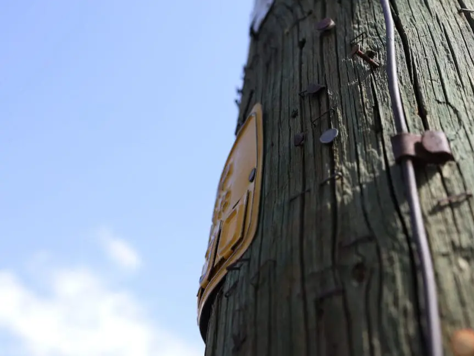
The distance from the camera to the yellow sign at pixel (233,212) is 0.59 m.
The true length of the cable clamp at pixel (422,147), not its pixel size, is 0.03 m.
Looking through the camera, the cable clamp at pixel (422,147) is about 0.47 m away.
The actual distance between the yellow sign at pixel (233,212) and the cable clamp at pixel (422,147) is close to 0.17 m.
